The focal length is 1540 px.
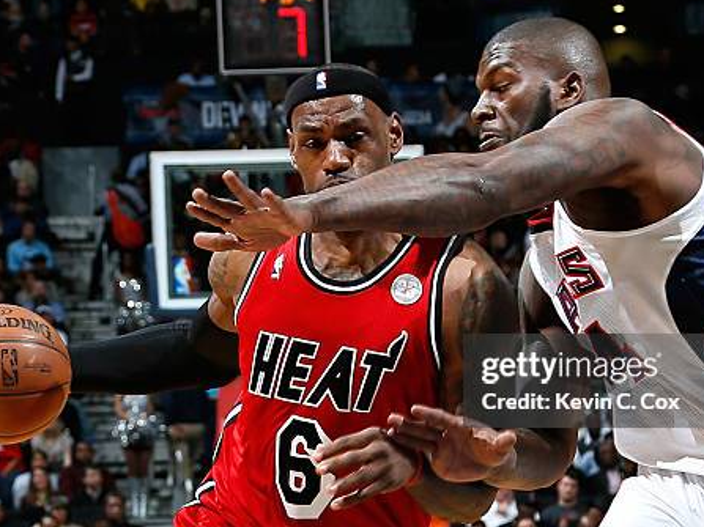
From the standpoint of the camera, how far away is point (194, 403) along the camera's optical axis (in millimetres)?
13066

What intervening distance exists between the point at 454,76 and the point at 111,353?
13.7 m

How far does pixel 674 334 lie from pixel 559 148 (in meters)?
0.83

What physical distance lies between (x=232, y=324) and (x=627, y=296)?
1.56 meters

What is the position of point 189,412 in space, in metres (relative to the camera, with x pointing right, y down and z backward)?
(-1.37, 1.27, -13.10)

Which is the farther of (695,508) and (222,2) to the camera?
(222,2)

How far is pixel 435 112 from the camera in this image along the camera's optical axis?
1729 cm

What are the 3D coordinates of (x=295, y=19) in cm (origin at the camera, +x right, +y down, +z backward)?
(-36, -156, -991)

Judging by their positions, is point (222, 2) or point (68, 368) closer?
point (68, 368)

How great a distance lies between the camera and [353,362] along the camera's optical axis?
14.2 feet

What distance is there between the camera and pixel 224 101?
17.3m

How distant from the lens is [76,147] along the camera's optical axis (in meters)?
18.8

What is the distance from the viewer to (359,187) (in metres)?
2.99

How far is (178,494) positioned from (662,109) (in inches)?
330

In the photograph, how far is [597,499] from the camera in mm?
11603

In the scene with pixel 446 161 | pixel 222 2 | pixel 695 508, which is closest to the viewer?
pixel 446 161

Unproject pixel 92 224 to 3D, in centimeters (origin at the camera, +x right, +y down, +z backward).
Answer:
(-299, -45, -1782)

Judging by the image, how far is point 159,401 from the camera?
45.1 feet

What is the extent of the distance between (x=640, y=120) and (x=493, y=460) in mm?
835

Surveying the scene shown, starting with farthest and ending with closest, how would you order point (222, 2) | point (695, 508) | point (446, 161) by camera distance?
point (222, 2) > point (695, 508) > point (446, 161)

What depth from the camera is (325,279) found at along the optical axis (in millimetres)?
4447

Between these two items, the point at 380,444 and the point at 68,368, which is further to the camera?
the point at 68,368

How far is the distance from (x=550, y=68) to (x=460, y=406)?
40.7 inches
